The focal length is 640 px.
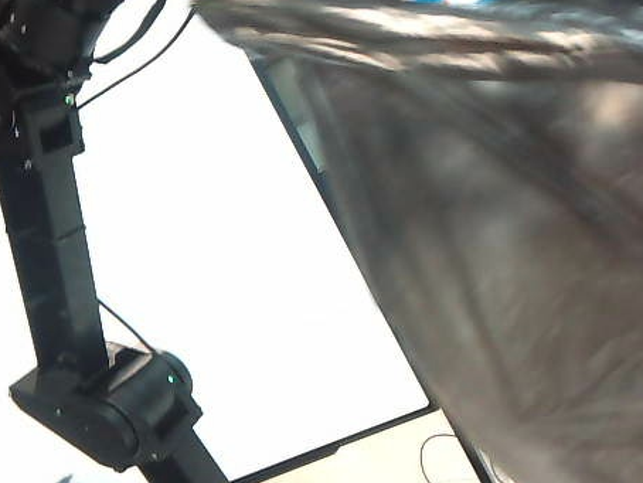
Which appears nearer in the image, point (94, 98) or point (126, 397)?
point (126, 397)

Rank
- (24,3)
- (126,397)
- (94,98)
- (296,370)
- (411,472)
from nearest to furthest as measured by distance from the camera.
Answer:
(24,3)
(126,397)
(94,98)
(296,370)
(411,472)

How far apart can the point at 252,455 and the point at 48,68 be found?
0.98m

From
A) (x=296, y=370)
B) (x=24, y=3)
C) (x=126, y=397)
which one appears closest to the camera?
(x=24, y=3)

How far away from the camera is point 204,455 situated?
521mm

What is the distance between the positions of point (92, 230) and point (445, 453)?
1503 mm

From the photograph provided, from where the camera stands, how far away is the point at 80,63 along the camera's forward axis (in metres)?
0.40

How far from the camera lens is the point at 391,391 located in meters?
1.16

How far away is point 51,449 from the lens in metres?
1.28

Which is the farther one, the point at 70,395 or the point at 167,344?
the point at 167,344

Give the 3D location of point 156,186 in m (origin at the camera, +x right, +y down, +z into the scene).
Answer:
(-0.284, -0.095, 1.105)

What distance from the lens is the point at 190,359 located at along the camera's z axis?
118.9cm

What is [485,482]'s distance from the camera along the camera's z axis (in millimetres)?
1239

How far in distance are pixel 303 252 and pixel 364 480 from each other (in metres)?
1.42

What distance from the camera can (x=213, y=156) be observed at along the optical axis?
1077 millimetres

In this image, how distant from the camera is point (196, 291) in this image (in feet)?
3.78

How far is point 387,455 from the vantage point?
7.626 ft

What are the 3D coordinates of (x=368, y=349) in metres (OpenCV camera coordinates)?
(0.084, 0.190, 1.143)

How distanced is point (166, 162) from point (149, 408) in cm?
67.0

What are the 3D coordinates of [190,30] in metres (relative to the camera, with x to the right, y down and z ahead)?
(-0.210, -0.338, 1.027)

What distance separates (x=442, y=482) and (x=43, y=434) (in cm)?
126.8

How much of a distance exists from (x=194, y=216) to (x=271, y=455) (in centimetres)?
48.0

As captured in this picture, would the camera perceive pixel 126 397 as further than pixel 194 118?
No
